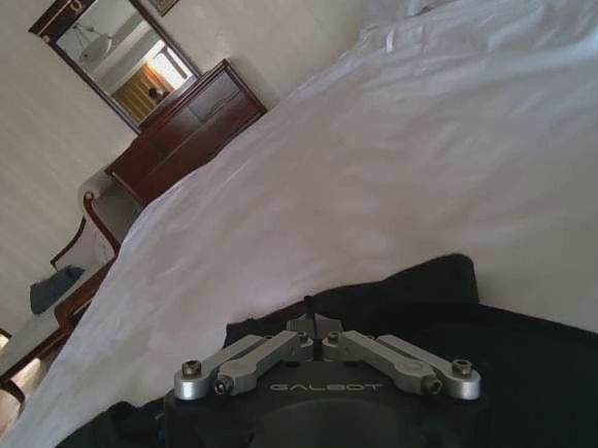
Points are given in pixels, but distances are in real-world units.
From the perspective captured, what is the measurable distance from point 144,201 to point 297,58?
156.7 cm

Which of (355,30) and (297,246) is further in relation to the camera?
(355,30)

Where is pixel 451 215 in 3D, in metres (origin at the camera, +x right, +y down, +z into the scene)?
(0.119, -0.006, 0.319)

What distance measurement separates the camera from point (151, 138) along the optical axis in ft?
9.08

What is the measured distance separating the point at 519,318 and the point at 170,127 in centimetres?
282.5

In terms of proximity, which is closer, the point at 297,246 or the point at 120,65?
the point at 297,246

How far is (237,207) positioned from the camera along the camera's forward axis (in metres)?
0.69

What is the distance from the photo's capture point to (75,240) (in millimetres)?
3350

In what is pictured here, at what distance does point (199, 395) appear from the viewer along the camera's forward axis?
0.380 feet

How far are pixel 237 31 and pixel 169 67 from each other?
56.7 cm

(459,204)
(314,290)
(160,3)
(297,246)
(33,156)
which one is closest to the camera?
(459,204)

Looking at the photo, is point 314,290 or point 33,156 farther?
point 33,156

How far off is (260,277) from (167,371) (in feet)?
0.45

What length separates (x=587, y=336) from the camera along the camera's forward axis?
17.8 centimetres

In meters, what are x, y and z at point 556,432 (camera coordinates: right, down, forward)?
(0.103, 0.084, 0.161)

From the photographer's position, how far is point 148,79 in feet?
9.85

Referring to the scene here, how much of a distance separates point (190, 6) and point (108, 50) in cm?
66.7

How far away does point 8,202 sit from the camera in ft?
10.66

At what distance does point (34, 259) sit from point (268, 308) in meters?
3.83

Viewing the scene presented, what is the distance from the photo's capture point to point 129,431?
37.3cm

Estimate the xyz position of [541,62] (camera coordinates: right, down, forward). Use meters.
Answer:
(0.238, -0.159, 0.401)

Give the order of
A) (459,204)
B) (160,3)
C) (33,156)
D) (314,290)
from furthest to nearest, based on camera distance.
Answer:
1. (33,156)
2. (160,3)
3. (314,290)
4. (459,204)

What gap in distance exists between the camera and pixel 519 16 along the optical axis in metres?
0.51
